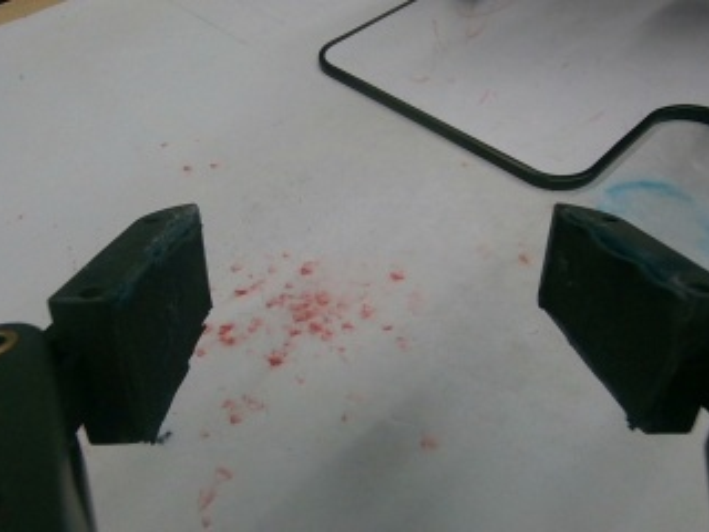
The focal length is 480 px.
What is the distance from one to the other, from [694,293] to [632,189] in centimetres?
13.4

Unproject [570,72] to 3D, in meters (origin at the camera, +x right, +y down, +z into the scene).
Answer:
(0.105, -0.094, 0.233)

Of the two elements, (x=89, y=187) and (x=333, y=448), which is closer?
(x=333, y=448)

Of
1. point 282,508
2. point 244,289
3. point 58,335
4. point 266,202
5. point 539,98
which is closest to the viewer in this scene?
point 58,335

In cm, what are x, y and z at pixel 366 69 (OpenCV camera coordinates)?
(0.6, -10.1, 24.8)

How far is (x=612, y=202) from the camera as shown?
0.605 ft

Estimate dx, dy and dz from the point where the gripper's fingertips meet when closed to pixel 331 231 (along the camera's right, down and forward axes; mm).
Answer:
(-13, -9, 78)

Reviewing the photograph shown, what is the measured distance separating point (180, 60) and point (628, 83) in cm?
23.6

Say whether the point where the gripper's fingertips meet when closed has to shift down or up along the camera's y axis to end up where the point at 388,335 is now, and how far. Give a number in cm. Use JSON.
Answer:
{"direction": "down", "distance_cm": 2.7}

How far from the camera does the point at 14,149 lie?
9.18 inches

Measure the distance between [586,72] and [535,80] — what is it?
0.026m

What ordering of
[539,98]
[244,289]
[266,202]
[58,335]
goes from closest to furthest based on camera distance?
[58,335]
[244,289]
[266,202]
[539,98]

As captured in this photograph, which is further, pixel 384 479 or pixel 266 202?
pixel 266 202

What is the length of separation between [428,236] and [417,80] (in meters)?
0.099

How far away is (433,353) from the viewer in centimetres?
15.1

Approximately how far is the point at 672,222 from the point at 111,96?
10.68 inches

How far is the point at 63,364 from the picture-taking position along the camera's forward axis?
2.88 inches

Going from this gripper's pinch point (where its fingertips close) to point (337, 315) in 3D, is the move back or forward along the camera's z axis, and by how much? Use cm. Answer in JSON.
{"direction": "forward", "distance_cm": 5.4}

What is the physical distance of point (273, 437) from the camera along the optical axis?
5.44 inches

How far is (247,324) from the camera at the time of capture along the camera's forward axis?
6.39 inches

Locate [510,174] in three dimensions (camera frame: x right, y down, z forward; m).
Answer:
(0.064, -0.038, 0.198)

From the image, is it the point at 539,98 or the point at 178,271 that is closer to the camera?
the point at 178,271

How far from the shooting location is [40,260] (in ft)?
0.612

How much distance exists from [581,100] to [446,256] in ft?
0.358

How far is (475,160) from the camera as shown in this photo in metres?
0.204

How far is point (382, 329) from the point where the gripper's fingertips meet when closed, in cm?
5.6

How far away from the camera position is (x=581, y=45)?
247mm
